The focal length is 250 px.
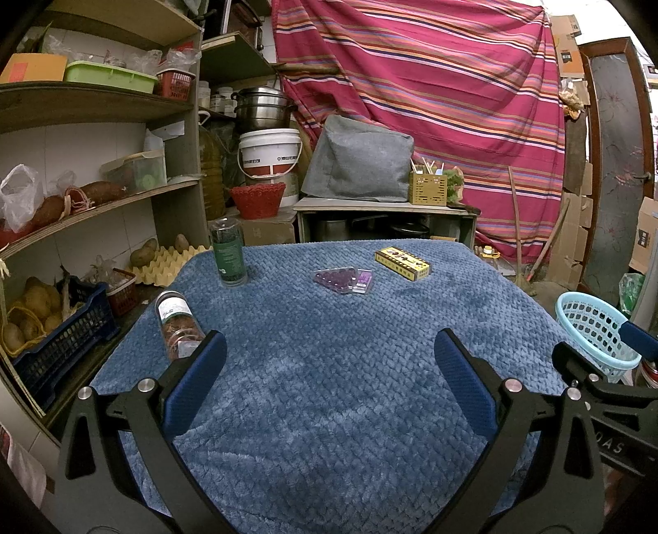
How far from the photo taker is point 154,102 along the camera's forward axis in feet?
1.72

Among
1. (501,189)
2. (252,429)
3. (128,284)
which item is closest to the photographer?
(252,429)

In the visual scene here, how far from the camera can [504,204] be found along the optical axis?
4.229 feet

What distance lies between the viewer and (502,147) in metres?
1.15

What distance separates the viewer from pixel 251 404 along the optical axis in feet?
0.74

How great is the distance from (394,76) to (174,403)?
148.2 centimetres

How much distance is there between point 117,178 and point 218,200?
0.53 metres

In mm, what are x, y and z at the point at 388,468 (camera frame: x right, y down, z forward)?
(50, 174, 157)

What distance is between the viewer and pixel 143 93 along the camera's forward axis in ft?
1.44

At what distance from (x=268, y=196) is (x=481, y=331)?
0.85 m

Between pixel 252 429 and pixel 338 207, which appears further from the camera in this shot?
pixel 338 207

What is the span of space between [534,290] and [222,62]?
7.229 feet

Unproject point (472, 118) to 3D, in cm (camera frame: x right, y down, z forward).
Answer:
(80.9, -81.2, 110.1)

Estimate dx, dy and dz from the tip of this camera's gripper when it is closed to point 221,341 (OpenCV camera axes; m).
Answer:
(-0.045, -0.001, -0.033)

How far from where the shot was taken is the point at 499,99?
1.01 meters

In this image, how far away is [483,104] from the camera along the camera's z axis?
1.05 metres

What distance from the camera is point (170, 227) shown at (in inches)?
34.84

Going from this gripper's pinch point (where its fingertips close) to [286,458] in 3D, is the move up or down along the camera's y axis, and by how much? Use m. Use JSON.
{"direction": "down", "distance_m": 0.136}

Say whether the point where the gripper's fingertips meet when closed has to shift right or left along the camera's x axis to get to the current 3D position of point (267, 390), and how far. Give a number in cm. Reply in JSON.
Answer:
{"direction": "left", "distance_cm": 6.8}

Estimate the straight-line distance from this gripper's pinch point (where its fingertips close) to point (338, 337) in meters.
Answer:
0.22

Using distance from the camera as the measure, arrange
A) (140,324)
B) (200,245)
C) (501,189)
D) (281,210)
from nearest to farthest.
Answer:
1. (140,324)
2. (200,245)
3. (281,210)
4. (501,189)

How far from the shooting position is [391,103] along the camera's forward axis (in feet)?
3.66

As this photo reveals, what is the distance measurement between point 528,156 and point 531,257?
0.69m

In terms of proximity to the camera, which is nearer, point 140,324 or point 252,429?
point 252,429

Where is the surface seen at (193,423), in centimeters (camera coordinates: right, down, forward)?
(-13.7, 16.4, 19.3)

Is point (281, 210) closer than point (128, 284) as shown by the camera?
No

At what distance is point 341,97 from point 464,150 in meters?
0.73
